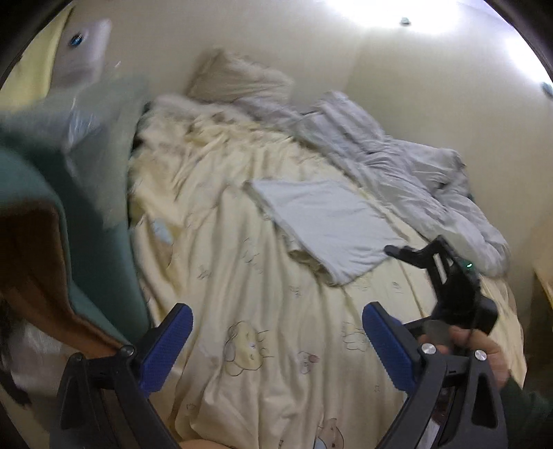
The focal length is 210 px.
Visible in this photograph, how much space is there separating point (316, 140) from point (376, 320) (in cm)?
90.4

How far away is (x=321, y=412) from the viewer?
16.4cm

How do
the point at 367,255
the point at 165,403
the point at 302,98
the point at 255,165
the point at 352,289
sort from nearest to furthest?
the point at 165,403, the point at 352,289, the point at 367,255, the point at 255,165, the point at 302,98

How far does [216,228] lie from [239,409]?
25.4cm

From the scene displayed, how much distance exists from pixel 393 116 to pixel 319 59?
68.1 cm

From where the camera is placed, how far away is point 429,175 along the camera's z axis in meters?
0.88

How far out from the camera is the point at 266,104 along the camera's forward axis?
0.99 m

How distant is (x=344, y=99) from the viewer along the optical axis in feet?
2.94

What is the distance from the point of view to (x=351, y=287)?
1.077ft

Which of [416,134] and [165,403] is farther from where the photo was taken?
[416,134]

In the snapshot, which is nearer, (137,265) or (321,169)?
(137,265)

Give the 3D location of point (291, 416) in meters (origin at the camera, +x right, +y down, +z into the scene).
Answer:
(0.014, 0.165, 0.154)

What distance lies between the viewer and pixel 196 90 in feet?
2.96

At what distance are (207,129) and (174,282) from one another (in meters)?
0.64

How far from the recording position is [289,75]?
1.13 metres

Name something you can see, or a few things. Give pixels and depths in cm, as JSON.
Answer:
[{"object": "cream bedsheet", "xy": [277, 328], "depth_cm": 23.4}]

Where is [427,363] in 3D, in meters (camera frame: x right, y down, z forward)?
(0.056, 0.045, 0.055)

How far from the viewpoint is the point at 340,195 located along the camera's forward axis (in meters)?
0.58
